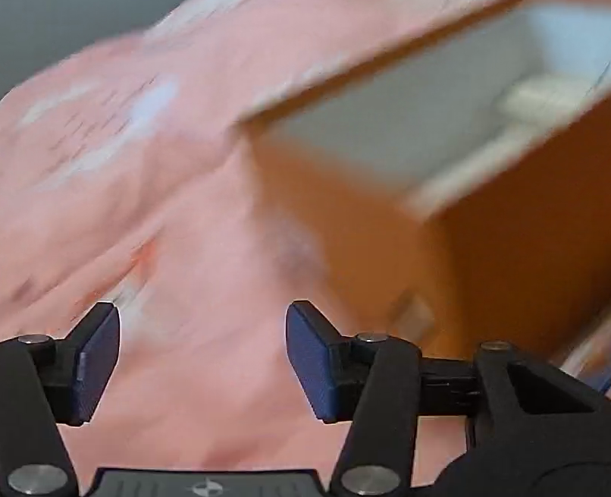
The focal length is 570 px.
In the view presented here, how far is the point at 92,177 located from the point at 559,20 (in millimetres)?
433

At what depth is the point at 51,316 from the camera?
0.389 meters

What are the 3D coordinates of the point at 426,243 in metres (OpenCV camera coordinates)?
(0.044, -0.001, 0.203)

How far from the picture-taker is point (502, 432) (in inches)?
2.94

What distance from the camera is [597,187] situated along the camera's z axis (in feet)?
0.779

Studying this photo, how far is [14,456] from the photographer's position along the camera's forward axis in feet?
0.208

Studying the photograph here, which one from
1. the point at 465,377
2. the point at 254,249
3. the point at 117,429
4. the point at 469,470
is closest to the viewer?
the point at 469,470

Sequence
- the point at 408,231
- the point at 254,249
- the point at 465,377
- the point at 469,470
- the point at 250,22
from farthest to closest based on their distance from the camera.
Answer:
the point at 250,22 → the point at 254,249 → the point at 408,231 → the point at 465,377 → the point at 469,470

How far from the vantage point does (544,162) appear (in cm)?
21.5

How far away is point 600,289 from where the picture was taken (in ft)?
0.887

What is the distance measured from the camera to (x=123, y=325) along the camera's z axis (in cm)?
37.0

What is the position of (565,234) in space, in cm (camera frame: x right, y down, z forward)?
(11.8, -0.3, 23.8)

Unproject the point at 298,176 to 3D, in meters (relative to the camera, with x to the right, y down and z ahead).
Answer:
(-0.003, -0.034, 0.273)

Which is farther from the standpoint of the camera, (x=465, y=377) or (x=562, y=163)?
(x=562, y=163)

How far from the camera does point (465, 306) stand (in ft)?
0.731

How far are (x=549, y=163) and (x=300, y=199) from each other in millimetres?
125

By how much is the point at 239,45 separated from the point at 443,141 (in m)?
0.261

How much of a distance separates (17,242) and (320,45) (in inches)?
13.39

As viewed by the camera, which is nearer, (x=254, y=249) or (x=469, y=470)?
(x=469, y=470)

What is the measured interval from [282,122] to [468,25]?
0.556 ft

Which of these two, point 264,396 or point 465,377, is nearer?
point 465,377

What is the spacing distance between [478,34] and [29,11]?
1654mm

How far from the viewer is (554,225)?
23.2cm
